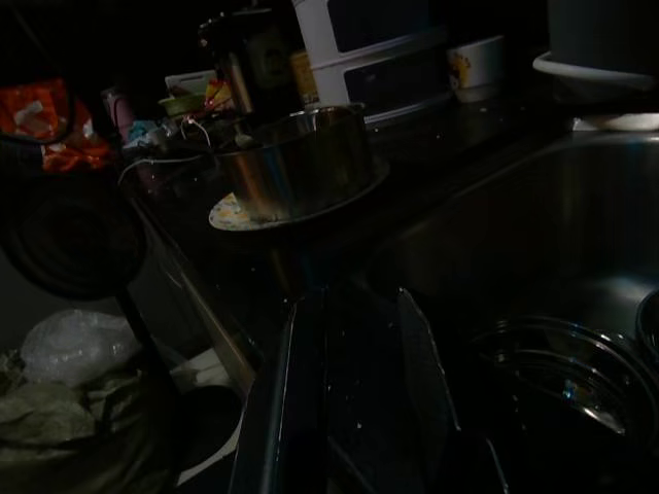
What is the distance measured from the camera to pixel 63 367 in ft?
3.499

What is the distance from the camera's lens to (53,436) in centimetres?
95.9

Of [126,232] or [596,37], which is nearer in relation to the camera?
[596,37]

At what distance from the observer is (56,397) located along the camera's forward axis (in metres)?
1.016

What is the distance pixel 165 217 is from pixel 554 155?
0.483 meters

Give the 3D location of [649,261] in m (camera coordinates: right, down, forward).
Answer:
(0.358, 0.025, 0.455)

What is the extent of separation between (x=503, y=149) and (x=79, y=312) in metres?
1.241

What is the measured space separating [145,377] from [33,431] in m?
0.264

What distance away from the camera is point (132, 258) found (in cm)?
101.7

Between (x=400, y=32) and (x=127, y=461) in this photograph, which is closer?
(x=400, y=32)

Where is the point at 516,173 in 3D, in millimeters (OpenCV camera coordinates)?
(209, -74, 455)

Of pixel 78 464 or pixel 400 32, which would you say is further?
pixel 78 464

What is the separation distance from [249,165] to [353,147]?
0.316ft

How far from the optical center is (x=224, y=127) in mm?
1011

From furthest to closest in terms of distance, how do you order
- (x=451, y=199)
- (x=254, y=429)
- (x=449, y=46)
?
(x=449, y=46), (x=451, y=199), (x=254, y=429)

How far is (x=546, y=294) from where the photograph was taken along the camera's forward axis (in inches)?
19.42

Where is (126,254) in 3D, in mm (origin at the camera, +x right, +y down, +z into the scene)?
(-494, 36, 1008)

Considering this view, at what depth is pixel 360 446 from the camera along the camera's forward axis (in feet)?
0.477

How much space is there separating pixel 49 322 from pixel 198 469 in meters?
0.598

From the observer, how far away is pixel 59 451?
0.952 meters

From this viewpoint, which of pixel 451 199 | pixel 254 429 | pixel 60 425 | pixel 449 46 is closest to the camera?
pixel 254 429

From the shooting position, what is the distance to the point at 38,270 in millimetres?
906

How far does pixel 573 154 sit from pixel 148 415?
114.3 cm
